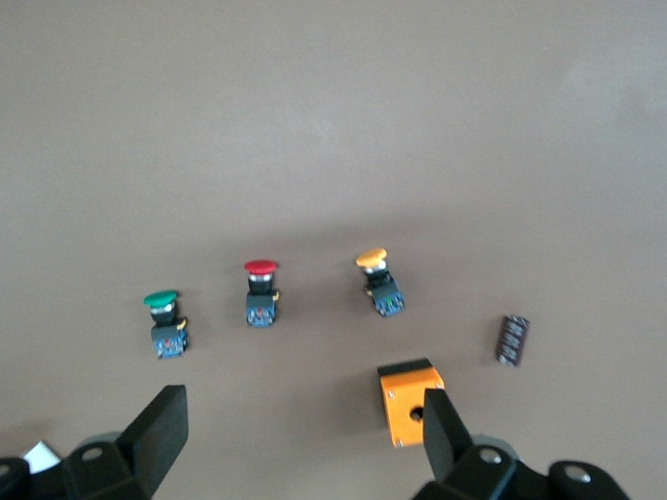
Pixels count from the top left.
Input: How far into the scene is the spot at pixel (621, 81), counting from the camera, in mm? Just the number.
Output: 496
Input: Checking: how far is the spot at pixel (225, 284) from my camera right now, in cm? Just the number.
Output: 51.1
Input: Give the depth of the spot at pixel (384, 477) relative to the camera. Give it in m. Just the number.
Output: 0.576
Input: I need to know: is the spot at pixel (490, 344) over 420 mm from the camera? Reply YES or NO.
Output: YES.
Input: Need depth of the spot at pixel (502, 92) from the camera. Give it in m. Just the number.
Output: 0.489
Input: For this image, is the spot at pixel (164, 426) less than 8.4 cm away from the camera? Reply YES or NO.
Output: NO.
